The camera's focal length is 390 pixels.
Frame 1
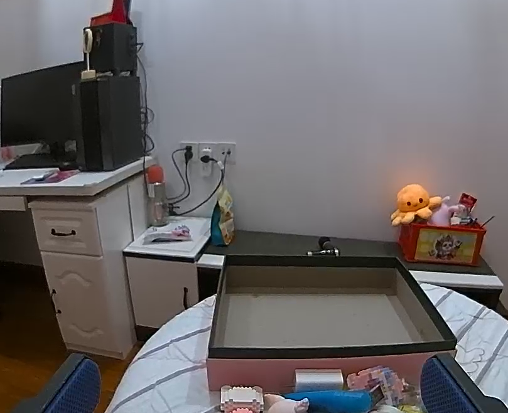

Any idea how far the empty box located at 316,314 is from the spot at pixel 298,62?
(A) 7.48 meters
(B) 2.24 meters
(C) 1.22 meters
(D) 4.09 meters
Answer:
C
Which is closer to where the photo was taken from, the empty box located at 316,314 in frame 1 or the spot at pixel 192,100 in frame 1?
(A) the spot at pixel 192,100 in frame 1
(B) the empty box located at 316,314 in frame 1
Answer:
B
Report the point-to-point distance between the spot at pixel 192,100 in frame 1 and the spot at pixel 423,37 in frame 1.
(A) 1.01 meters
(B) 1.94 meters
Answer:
A
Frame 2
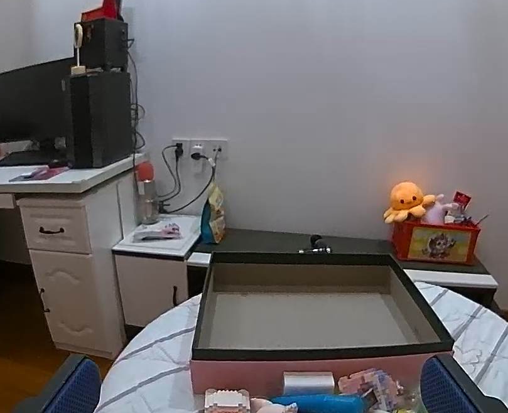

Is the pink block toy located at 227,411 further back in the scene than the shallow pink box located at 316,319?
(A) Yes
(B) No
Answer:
B
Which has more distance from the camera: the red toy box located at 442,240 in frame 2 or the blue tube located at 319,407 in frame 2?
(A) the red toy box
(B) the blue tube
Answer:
A
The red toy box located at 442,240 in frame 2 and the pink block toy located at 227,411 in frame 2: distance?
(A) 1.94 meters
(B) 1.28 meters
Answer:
B
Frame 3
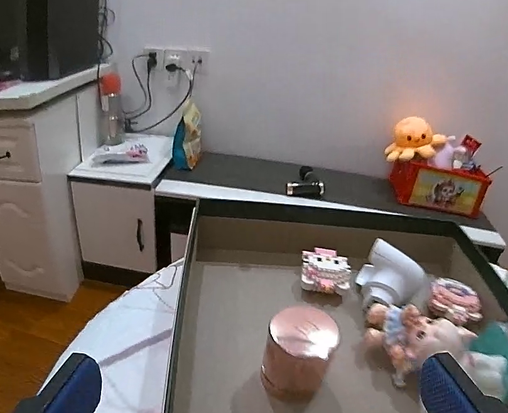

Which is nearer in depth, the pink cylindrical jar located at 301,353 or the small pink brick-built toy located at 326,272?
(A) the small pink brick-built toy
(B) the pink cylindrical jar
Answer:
B
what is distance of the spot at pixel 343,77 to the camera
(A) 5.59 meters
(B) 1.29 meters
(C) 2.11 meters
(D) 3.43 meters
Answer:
B
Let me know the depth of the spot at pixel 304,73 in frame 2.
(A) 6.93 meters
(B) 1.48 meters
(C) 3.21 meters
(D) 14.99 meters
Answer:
B
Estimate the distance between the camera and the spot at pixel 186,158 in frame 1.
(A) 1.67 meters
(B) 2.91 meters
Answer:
A
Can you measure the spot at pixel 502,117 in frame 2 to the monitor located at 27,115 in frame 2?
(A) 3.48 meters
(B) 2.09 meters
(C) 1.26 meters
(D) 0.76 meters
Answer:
B
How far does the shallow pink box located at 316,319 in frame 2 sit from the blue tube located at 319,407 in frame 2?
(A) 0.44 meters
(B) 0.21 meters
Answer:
B
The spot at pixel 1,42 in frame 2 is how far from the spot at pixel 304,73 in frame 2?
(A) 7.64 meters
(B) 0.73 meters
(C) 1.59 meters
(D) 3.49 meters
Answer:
C
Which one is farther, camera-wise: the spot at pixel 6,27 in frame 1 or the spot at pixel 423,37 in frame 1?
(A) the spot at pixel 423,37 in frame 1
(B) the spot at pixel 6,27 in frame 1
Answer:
B
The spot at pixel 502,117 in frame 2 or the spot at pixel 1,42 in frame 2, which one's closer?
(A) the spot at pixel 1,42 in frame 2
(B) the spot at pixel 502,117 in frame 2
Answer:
B
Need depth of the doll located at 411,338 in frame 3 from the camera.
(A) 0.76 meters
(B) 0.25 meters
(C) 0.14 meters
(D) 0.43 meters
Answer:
B
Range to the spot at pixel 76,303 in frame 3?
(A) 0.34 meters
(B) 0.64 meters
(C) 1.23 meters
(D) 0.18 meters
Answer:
C
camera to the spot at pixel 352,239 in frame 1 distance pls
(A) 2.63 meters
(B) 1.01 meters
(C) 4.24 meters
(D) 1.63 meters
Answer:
D
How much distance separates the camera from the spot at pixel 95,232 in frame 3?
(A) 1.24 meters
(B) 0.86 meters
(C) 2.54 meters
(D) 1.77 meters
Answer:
A
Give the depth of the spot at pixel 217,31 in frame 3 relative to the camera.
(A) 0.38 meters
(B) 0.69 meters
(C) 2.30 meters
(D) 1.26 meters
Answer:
D
